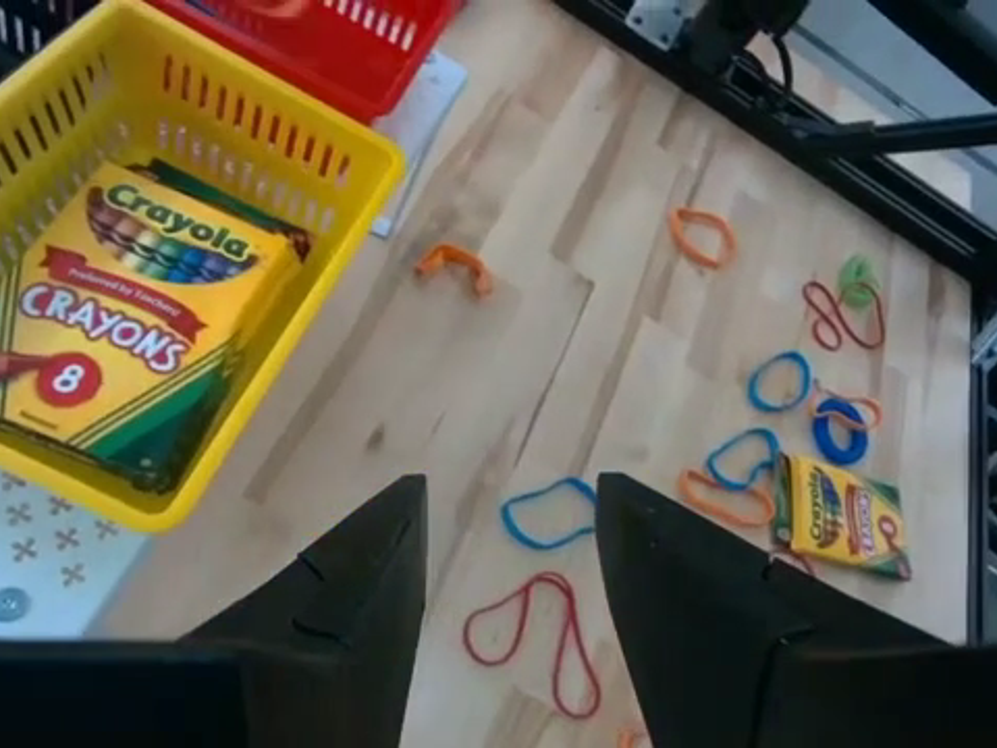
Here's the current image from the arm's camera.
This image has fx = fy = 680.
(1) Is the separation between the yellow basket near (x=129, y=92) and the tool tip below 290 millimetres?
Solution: Yep
